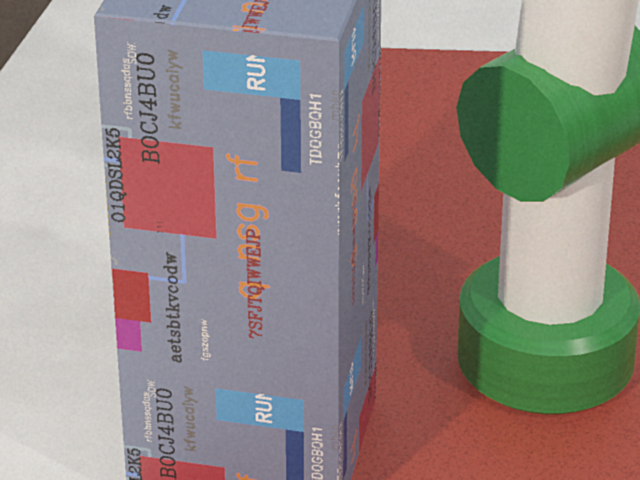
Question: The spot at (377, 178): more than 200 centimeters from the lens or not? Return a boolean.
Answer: False

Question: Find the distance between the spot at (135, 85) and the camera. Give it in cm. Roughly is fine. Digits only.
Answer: 70

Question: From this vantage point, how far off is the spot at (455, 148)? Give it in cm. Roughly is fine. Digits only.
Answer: 99

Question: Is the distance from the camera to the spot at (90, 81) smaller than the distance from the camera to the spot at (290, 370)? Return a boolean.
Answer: False

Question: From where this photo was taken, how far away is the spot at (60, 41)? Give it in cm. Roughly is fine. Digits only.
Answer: 108

